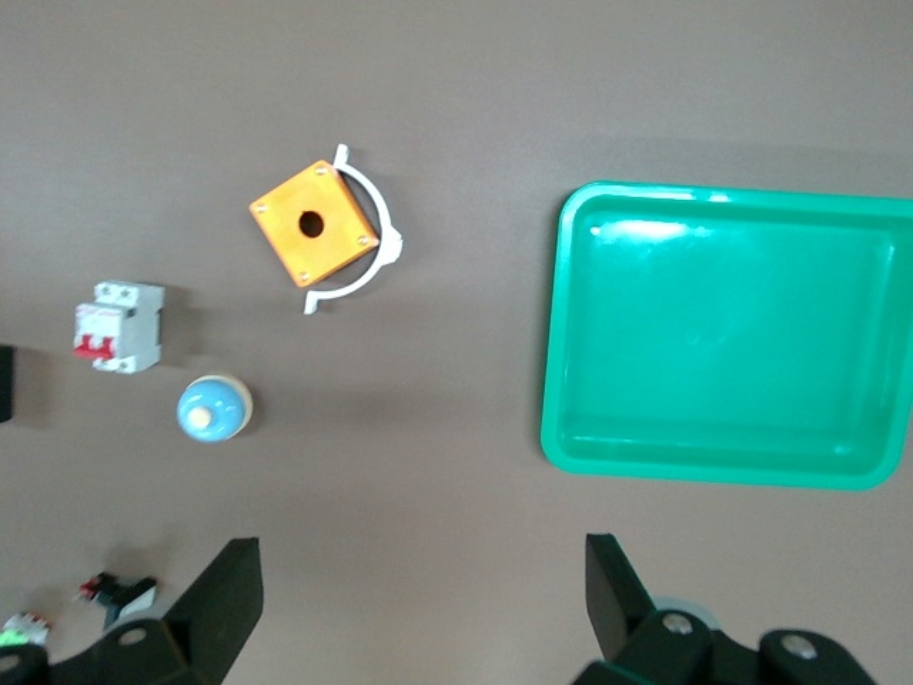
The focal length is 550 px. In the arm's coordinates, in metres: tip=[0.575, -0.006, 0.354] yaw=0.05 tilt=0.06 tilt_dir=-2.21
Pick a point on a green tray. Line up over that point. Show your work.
Green tray: at (731, 346)
Where the gripper would land: (460, 344)
Error right in the image ≈ 0.253 m
Error up in the image ≈ -0.003 m
Image right, in the arm's axes = (cos(yaw), sin(yaw)) = (cos(0.05), sin(0.05)) = (0.999, 0.050)
Image up, in the arm's axes = (-sin(yaw), cos(yaw)) = (-0.050, 0.999)
Move = error right × image right + error up × image up = 0.253 × (0.999, 0.050) + (-0.003) × (-0.050, 0.999) = (0.253, 0.010) m
Target = tip + move = (0.575, -0.006) + (0.253, 0.010) = (0.828, 0.004) m
Distance to move = √(0.253² + 0.010²) = 0.253 m
Lined up to begin with (within 0.02 m)? 0.253 ≥ 0.02, so no
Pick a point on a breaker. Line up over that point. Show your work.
Breaker: at (119, 327)
Where the gripper would land: (460, 344)
Error right in the image ≈ -0.283 m
Error up in the image ≈ 0.027 m
Image right, in the arm's axes = (cos(yaw), sin(yaw)) = (cos(0.05), sin(0.05)) = (0.999, 0.050)
Image up, in the arm's axes = (-sin(yaw), cos(yaw)) = (-0.050, 0.999)
Move = error right × image right + error up × image up = -0.283 × (0.999, 0.050) + 0.027 × (-0.050, 0.999) = (-0.284, 0.013) m
Target = tip + move = (0.575, -0.006) + (-0.284, 0.013) = (0.291, 0.007) m
Distance to move = √((-0.284)² + 0.013²) = 0.284 m
Lined up to begin with (within 0.02 m)? 0.284 ≥ 0.02, so no
